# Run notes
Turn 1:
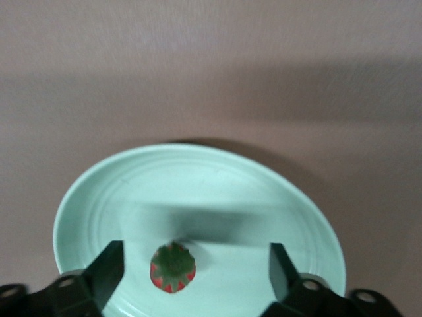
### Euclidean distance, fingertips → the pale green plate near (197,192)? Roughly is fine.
About 42mm.

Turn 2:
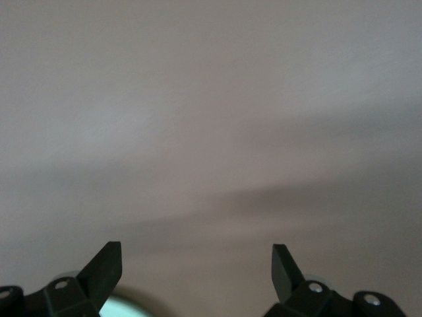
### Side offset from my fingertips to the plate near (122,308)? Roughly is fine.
96mm left.

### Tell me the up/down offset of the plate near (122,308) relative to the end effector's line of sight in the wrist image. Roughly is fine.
120mm down.

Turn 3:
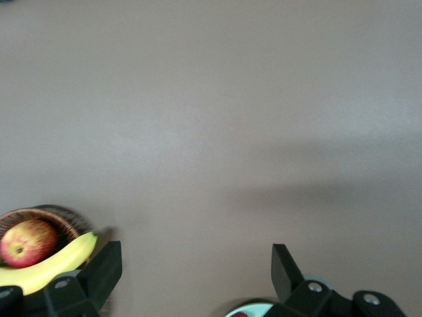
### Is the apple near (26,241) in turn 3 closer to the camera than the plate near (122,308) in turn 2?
No.

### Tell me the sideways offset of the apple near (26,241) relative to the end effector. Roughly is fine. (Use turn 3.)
285mm left.

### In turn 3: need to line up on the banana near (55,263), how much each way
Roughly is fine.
233mm left, then 116mm down.

